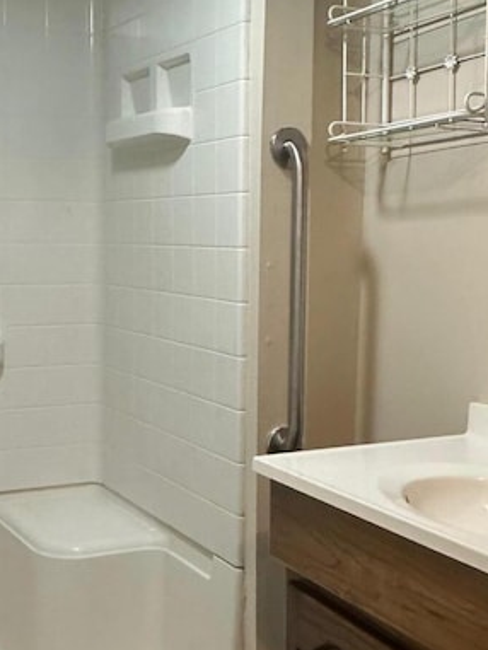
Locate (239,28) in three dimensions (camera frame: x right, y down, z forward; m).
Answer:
(-0.01, -0.64, 2.11)

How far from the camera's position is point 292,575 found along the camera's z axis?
176 centimetres

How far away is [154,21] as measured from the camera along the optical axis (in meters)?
2.52

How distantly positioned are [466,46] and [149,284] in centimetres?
106

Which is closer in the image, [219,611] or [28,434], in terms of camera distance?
[219,611]

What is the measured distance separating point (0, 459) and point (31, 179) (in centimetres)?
84

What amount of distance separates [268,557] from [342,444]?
0.32 metres

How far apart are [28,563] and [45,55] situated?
145cm

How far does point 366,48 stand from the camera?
2.19 metres

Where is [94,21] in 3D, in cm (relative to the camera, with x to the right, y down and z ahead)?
(-45, -91, 288)

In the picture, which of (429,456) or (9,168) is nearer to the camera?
(429,456)

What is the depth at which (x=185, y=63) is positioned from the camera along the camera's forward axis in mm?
2417

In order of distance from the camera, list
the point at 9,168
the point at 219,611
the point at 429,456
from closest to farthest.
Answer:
the point at 429,456, the point at 219,611, the point at 9,168

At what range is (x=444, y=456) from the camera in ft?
5.89

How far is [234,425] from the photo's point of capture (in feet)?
7.17

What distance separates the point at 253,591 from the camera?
216cm

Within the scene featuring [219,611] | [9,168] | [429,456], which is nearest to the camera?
[429,456]

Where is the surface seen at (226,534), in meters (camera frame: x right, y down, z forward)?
(-0.04, 0.48, 2.23)

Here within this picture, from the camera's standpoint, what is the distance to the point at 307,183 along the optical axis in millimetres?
2111

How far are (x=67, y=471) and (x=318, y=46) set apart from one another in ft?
4.91

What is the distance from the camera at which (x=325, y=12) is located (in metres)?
2.16

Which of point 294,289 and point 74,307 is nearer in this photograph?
point 294,289

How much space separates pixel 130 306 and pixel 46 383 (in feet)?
1.28
